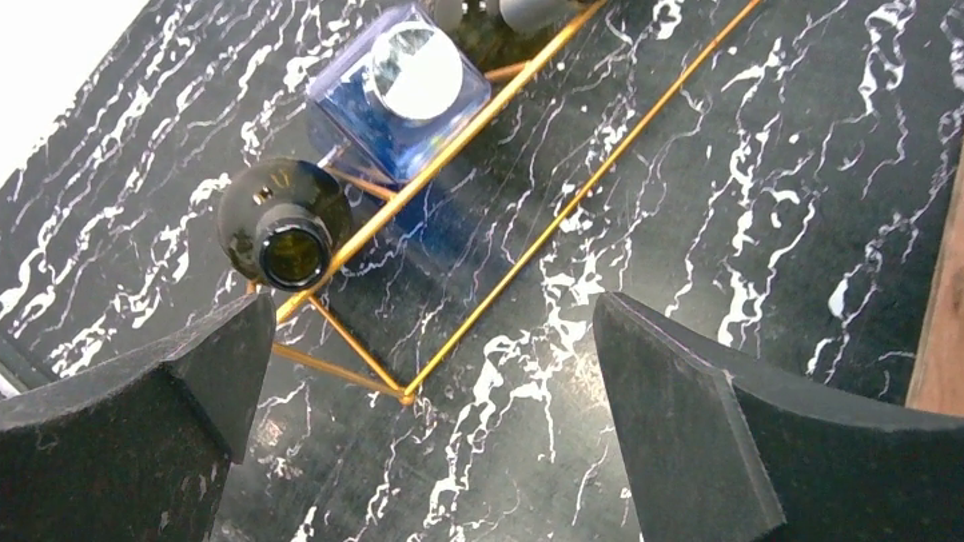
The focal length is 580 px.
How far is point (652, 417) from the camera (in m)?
0.109
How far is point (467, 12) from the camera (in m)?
0.327
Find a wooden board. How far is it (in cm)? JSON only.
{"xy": [960, 365], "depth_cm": 33.4}
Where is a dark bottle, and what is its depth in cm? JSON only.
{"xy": [279, 240], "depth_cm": 22.0}
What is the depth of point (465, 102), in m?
0.234
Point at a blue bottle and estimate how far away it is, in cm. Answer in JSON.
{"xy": [398, 94], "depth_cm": 20.1}
